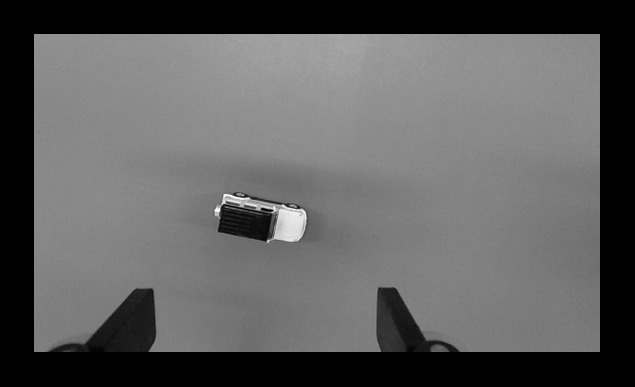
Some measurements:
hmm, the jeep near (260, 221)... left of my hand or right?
left

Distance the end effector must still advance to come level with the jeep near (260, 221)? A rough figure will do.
355mm

